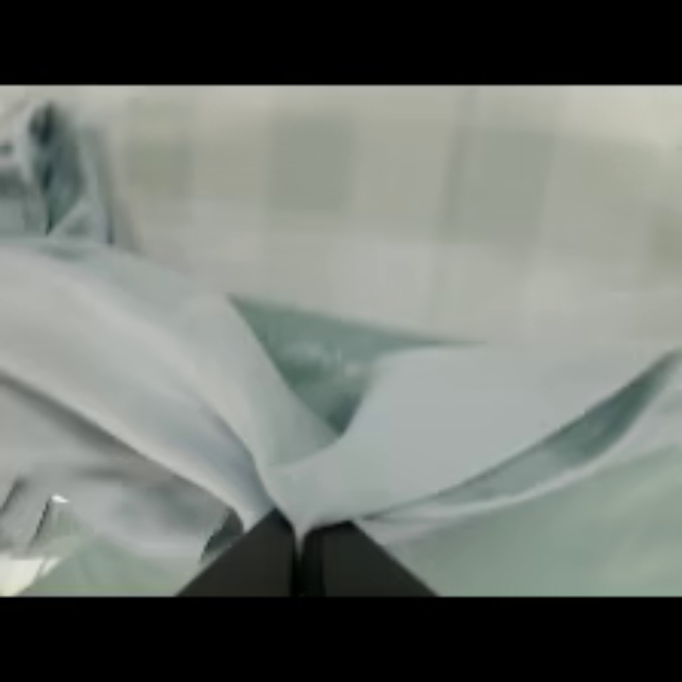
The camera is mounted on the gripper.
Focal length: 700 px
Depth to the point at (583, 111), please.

25 cm.

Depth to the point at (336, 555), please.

15 cm.

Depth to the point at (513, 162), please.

26 cm.

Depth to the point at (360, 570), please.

14 cm.

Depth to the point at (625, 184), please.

25 cm.

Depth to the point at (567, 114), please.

25 cm.

